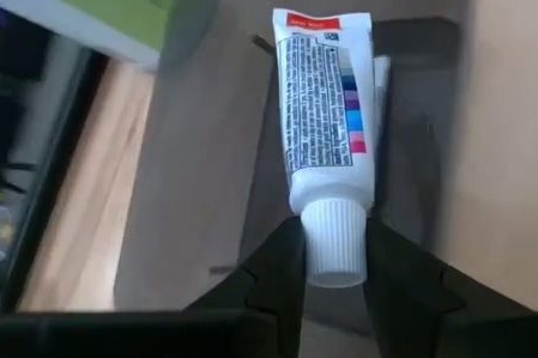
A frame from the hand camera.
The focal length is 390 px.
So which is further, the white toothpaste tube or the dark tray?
the dark tray
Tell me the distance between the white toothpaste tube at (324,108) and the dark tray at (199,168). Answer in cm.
13.2 cm
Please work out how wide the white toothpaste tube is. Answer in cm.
2.5 cm
